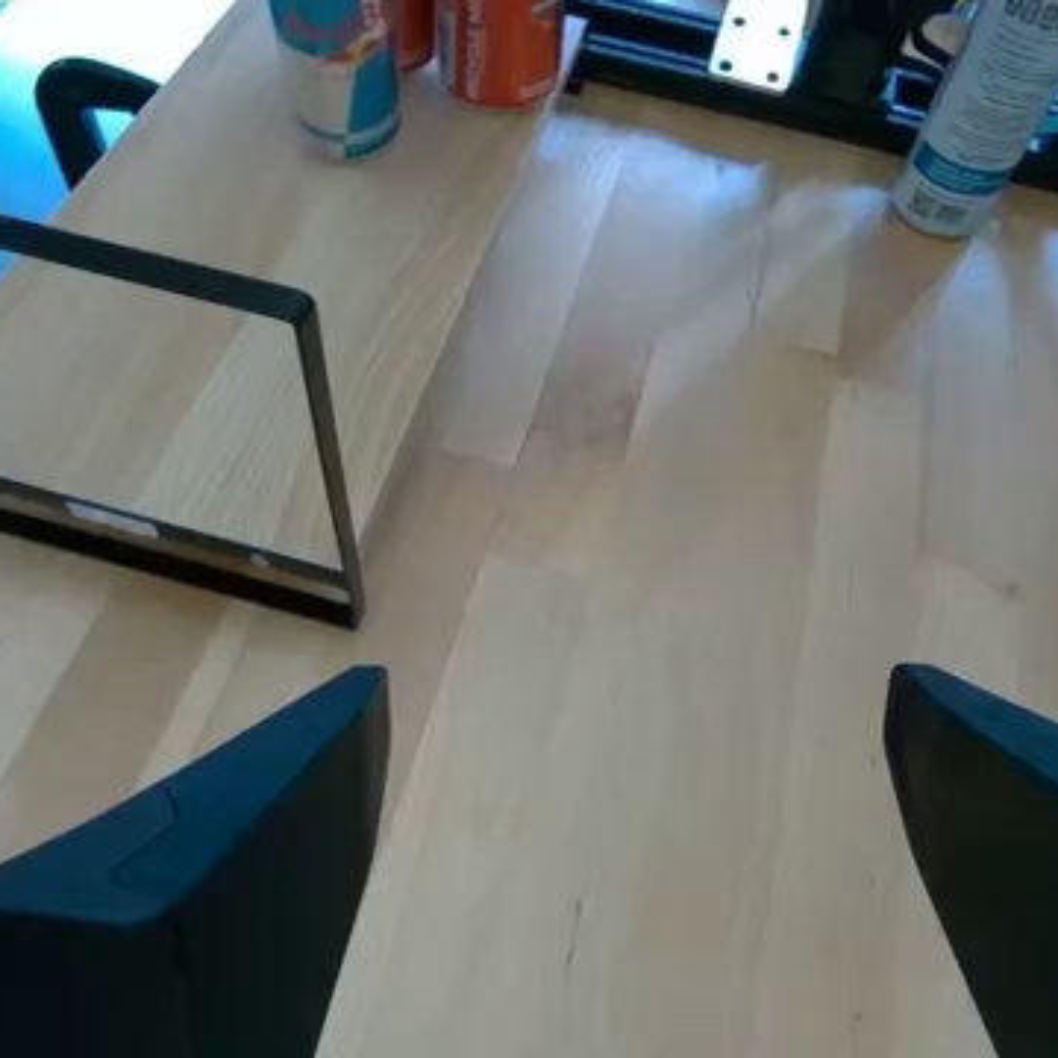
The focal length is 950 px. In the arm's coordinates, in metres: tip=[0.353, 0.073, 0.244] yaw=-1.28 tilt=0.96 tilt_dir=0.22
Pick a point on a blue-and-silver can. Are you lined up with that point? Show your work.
Blue-and-silver can: pixel (345, 69)
Where the gripper would land if lowered straight down: (501, 1026)
Error right in the picture ≈ -0.089 m
Error up in the picture ≈ 0.382 m
Picture right, in the arm's axes = (cos(yaw), sin(yaw)) = (cos(-1.28), sin(-1.28)) = (0.287, -0.958)
Picture up, in the arm's axes = (-sin(yaw), cos(yaw)) = (0.958, 0.287)
Move = error right × picture right + error up × picture up = -0.089 × (0.287, -0.958) + 0.382 × (0.958, 0.287) = (0.340, 0.195) m
New position = tip + move = (0.353, 0.073) + (0.340, 0.195) = (0.693, 0.268) m
Length of the move = √(0.340² + 0.195²) = 0.392 m
Lined up (within 0.02 m)? 0.392 ≥ 0.02, so no
